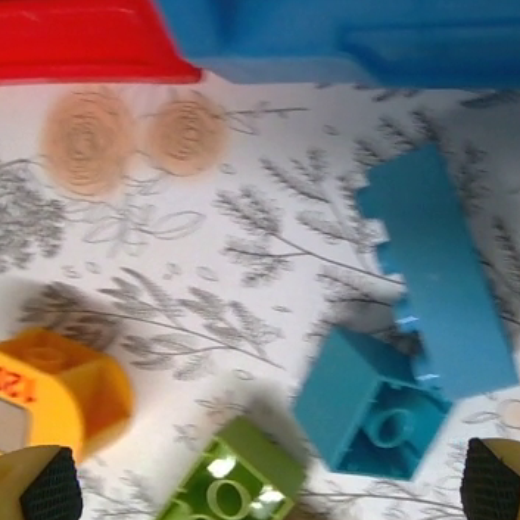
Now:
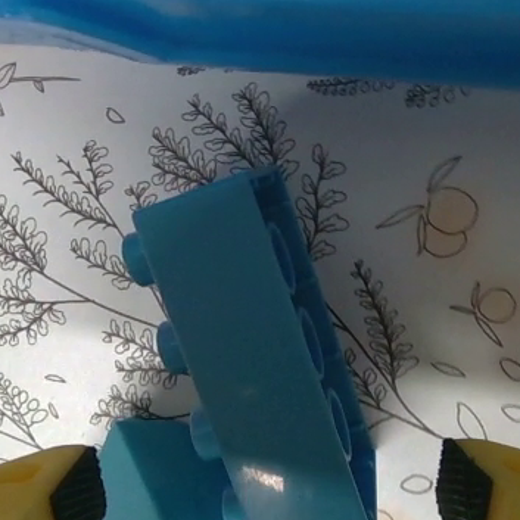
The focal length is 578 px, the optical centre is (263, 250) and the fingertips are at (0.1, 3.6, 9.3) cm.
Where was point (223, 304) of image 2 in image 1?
[420, 222]
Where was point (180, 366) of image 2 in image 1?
[392, 267]
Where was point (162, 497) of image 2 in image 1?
[372, 357]
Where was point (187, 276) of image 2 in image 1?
[398, 206]
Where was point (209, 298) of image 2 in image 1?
[412, 219]
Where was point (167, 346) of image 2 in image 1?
[384, 255]
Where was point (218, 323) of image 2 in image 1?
[418, 234]
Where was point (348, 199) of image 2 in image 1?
[490, 175]
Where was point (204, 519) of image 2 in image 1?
[400, 375]
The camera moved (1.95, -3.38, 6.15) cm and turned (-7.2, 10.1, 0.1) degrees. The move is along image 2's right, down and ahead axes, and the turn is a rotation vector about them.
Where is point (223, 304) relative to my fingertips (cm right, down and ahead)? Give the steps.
In image 1: (420, 222)
Lens distortion: small
Corrected for the turn = (420, 222) rotated by (7.2, -10.1, -0.1) degrees = (316, 150)
Shift in y = 150 - 304 = -154 px
Pixels from centre = 150 - 250 = -100 px
Depth = (focal length * move down - pixels from centre * move ahead) / shift = (578 * (-3.38) - (-100) * 6.15) / (-154) = (-1953.64 - (-615)) / (-154) = -1338.64 / (-154) = 8.7 cm
Right of the camera = (x - centre x) * depth / focal length = (223 - 263) * 8.7 / 578 = -0.6 cm
Down from the camera = (y - centre y) * depth / focal length = (304 - 250) * 8.7 / 578 = 0.8 cm
From the fingertips = (right, down, depth) - fingertips = (-0.6, 0.8, 8.7) - (0.1, 3.6, 9.3) = (-0.7, -2.8, -0.6) cm
Between the fingers? no
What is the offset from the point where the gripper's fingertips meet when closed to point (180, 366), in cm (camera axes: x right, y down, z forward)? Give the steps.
In image 1: (392, 267)
Lens distortion: small
Corrected for the turn = (392, 267) rotated by (7.2, -10.1, -0.1) degrees = (288, 194)
Shift in y = 194 - 366 = -172 px
Pixels from centre = 194 - 250 = -56 px
Depth = (focal length * move down - pixels from centre * move ahead) / shift = (578 * (-3.38) - (-56) * 6.15) / (-172) = (-1953.64 - (-344.4)) / (-172) = -1609.24 / (-172) = 9.4 cm
Right of the camera = (x - centre x) * depth / focal length = (180 - 263) * 9.4 / 578 = -1.3 cm
Down from the camera = (y - centre y) * depth / focal length = (366 - 250) * 9.4 / 578 = 1.9 cm
From the fingertips = (right, down, depth) - fingertips = (-1.3, 1.9, 9.4) - (0.1, 3.6, 9.3) = (-1.4, -1.7, 0.1) cm
Between the fingers? maybe
